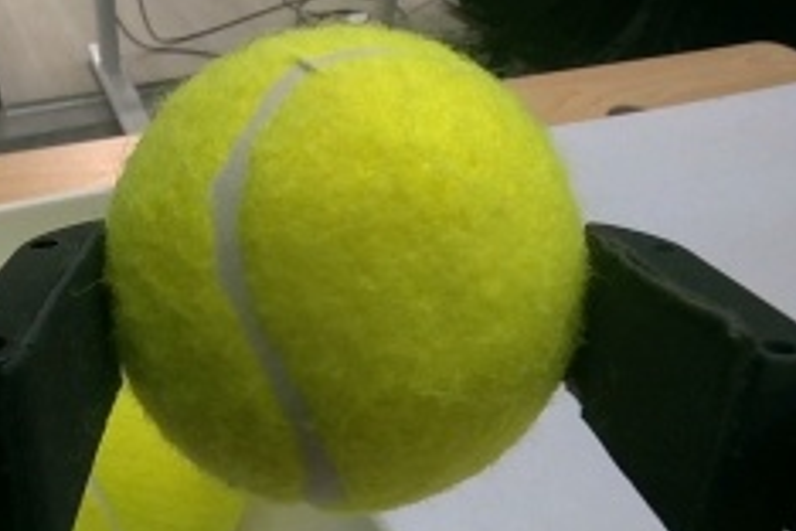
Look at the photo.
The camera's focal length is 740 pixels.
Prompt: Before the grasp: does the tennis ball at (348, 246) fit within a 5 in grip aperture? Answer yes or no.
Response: yes

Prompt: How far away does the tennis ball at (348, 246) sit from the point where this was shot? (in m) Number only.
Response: 0.070

